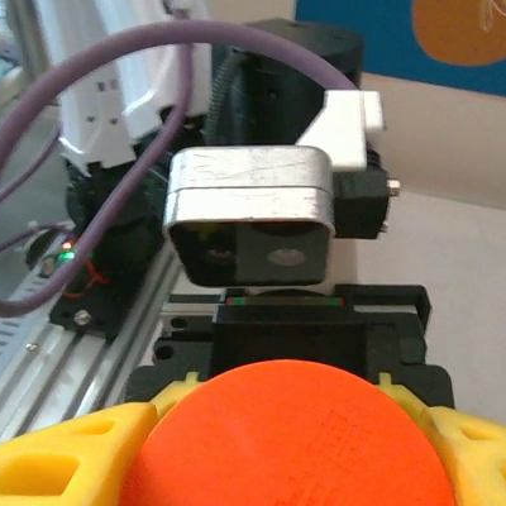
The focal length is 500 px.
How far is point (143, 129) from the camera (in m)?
0.285
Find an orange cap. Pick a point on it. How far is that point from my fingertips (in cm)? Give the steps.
Where the fingertips would meet: at (289, 430), depth ≈ 9.4 cm
Orange cap: at (286, 458), depth ≈ 7.1 cm
Ahead = object depth - fingertip depth = 7.1 - 9.4 = -2.3 cm
Right of the fingertips ≈ -0.1 cm
Down from the fingertips ≈ -0.4 cm
Straight-line distance = √(ahead² + right² + down²) = √((-2.3)² + (-0.1)² + (-0.4)²) = 2.3 cm
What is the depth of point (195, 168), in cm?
12.2
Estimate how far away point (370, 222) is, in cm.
13.6
